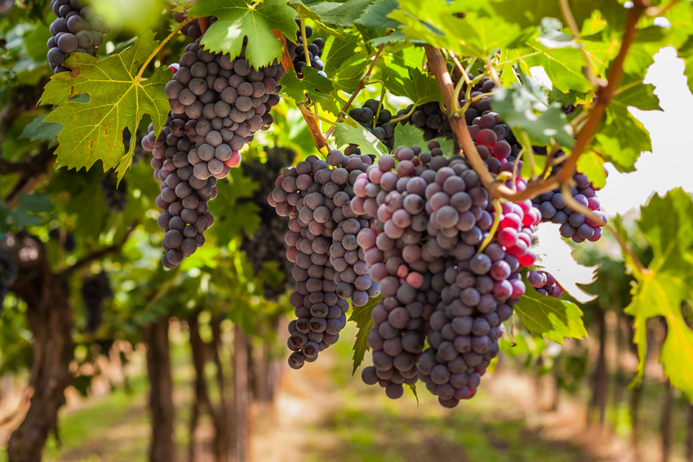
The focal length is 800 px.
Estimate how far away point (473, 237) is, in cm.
55.4
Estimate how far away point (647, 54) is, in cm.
59.3
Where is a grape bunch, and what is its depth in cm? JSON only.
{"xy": [438, 269], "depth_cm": 57.2}
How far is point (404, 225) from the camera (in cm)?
56.4
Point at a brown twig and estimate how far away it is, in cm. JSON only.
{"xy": [308, 118], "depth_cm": 72.2}
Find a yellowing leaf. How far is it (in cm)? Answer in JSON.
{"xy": [106, 106], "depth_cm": 72.1}
